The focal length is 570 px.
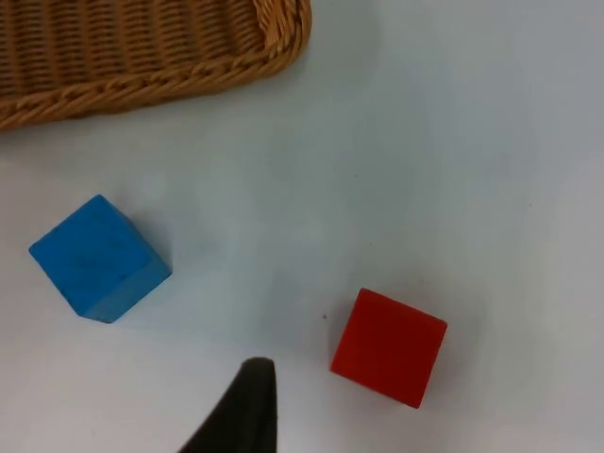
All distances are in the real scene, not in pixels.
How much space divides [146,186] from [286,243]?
0.323ft

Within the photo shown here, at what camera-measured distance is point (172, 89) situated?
1.055 feet

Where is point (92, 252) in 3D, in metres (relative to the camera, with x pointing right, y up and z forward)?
(-0.112, -0.005, 0.312)

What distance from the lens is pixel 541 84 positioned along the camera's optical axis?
1.239 ft

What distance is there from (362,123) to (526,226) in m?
0.121

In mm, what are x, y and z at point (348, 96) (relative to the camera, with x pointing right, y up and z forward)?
(32, 97, 382)

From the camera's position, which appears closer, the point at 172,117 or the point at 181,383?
the point at 181,383

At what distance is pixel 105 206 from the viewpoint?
0.319 m

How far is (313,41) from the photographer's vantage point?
1.287 feet

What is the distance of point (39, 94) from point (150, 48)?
0.285ft

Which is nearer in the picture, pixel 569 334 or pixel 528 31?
pixel 569 334

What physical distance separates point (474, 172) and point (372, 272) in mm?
92

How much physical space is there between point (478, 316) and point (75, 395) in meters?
0.244

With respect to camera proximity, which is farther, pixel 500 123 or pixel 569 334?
pixel 500 123

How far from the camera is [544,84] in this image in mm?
378

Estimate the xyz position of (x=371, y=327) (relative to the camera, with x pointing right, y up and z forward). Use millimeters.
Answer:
(36, -43, 293)

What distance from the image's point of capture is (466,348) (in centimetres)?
34.0

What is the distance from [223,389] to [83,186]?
0.159 m

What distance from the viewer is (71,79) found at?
377 mm

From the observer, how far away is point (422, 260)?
0.354 m

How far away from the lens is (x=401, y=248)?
0.356 m
